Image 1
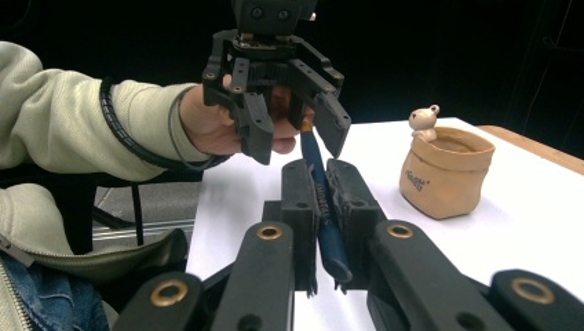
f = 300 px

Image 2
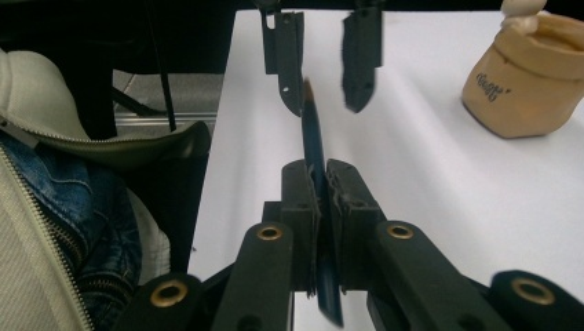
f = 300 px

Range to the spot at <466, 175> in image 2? 22.3 centimetres
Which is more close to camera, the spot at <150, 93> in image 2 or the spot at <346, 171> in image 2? the spot at <346, 171> in image 2
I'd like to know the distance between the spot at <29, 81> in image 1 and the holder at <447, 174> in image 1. 44.1 centimetres
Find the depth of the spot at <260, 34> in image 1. 22.1 centimetres
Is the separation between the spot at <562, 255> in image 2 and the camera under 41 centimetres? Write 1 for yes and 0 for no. 1
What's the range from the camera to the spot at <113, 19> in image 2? 38.2 centimetres
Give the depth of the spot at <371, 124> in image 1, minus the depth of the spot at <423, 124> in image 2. 31.4 centimetres
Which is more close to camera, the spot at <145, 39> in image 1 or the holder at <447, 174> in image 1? the holder at <447, 174> in image 1
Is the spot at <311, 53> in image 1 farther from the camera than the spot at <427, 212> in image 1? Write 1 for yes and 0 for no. 0
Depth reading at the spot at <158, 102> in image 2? 146.5 centimetres
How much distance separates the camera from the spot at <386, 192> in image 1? 35.8 centimetres
